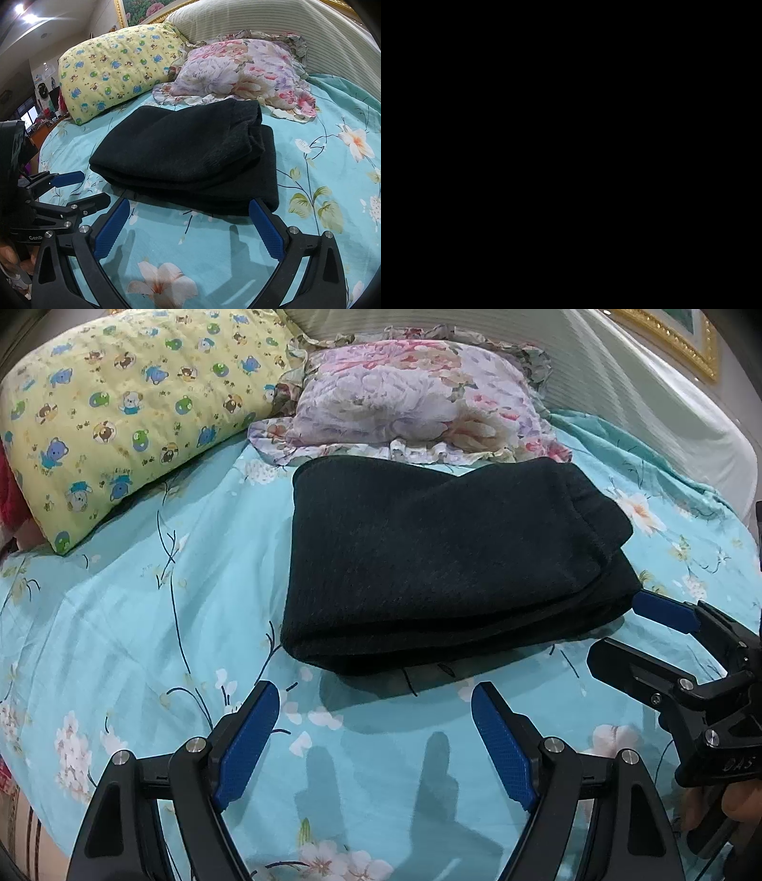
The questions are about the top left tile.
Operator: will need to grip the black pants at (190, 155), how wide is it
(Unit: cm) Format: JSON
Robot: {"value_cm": 12.4}
